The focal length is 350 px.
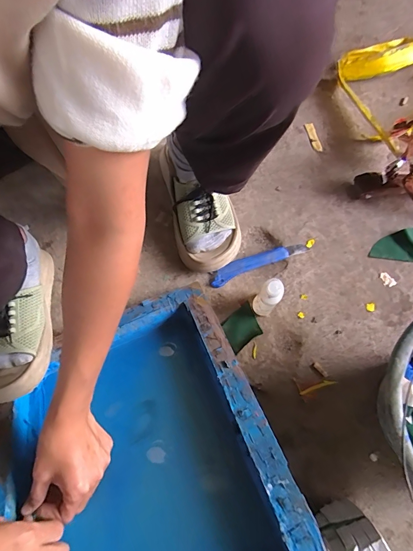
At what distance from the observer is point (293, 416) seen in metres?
0.494

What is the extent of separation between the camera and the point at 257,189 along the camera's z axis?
621 millimetres

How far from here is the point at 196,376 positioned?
0.449 m

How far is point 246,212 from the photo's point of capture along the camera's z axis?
609 mm

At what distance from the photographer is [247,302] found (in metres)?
0.549

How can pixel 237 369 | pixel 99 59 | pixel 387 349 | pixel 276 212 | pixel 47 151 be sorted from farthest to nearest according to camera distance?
pixel 276 212 → pixel 387 349 → pixel 237 369 → pixel 47 151 → pixel 99 59

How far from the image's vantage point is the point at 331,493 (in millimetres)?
459

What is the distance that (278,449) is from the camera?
346mm

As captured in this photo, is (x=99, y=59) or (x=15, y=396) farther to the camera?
(x=15, y=396)

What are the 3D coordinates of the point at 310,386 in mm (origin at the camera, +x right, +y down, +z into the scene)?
(150, 160, 506)

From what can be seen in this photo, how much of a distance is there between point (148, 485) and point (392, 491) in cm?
31.9

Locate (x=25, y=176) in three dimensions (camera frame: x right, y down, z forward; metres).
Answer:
(-0.324, -0.177, 0.627)

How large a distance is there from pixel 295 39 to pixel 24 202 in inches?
22.20

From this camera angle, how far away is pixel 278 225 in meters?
0.598

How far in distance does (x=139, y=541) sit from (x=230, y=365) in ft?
0.643

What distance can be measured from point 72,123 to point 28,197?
49.4cm

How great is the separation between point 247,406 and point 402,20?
867 mm

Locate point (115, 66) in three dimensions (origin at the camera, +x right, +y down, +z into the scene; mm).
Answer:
(-44, -102, 172)

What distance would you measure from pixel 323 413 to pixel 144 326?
0.283 meters

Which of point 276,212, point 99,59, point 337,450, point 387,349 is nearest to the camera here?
point 99,59

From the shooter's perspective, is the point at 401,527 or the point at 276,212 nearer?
the point at 401,527

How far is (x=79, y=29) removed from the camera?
16.3 centimetres

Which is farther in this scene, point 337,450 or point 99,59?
point 337,450
